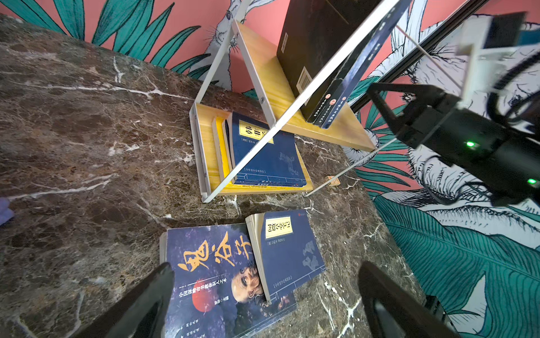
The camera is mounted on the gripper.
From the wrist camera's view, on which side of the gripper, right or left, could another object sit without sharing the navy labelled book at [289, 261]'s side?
Left.
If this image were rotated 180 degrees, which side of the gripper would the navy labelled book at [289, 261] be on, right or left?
Left.
